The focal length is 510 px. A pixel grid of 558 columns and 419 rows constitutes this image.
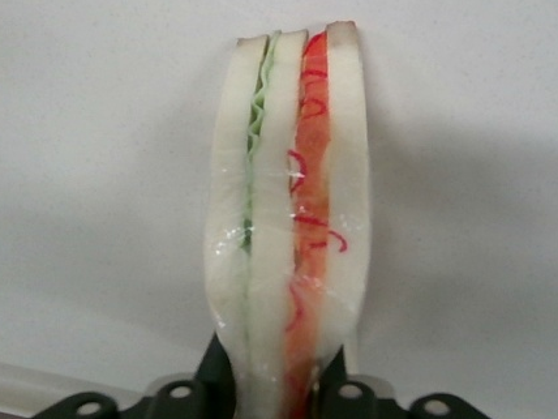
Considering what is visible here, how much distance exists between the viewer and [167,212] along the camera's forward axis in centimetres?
22.4

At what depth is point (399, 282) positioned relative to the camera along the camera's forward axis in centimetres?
21.8

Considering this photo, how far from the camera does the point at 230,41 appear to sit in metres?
0.196

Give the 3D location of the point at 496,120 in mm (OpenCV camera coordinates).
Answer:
(85, -35, 190)

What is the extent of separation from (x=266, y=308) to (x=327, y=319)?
16 mm

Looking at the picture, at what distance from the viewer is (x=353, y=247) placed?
13.6 centimetres

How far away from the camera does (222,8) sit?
19.3cm

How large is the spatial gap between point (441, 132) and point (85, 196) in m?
0.154

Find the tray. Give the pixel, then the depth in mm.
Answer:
(550, 131), 189 mm

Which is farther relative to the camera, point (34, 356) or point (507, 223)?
point (34, 356)

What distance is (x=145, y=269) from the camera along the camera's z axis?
23.5 centimetres

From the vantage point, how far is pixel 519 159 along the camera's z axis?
0.636 feet

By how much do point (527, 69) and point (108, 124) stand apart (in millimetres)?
169

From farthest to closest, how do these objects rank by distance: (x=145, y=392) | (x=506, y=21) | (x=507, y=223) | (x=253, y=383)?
(x=145, y=392) > (x=507, y=223) > (x=506, y=21) > (x=253, y=383)

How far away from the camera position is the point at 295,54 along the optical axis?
0.175 metres

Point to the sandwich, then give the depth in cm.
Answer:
[287,222], 13.7 cm

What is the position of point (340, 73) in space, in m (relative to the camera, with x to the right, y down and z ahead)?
(0.021, -0.045, 0.164)

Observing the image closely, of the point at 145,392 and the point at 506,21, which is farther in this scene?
the point at 145,392

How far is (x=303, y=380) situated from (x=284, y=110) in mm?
78
